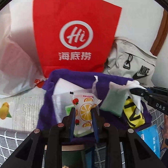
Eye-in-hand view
How far apart are the fruit-printed tissue pack near (84, 111) and the purple cloth near (79, 77) in real space, point to point in inches? A rough figure will do. Number only.
7
Determine whether the purple cloth near (79, 77) is positioned farther from the camera than the red bag near (74, 35). (yes/no)
yes
Which is farther out, the fruit-printed tissue pack near (84, 111) or the sock near (135, 96)?
sock
So how far away from us is the spot at pixel (107, 73) in this picture in inches? A rough figure will do. Number only.
14
